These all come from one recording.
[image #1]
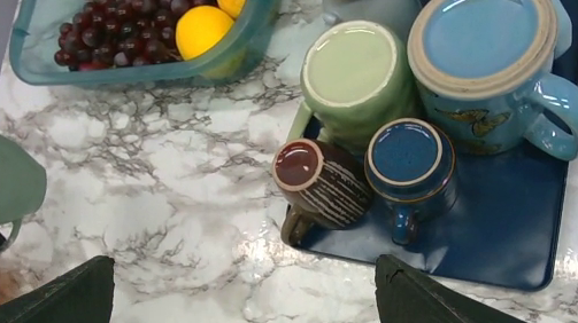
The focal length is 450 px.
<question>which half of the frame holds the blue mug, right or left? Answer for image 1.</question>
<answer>right</answer>
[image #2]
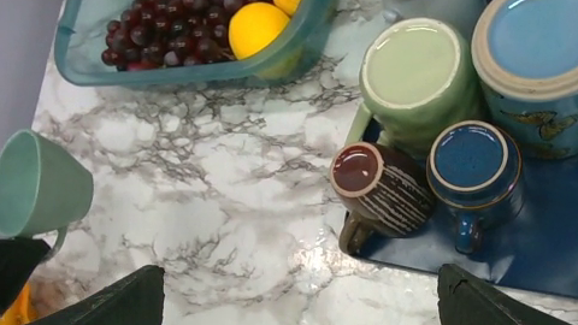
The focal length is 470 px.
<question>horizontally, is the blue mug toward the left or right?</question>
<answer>right</answer>
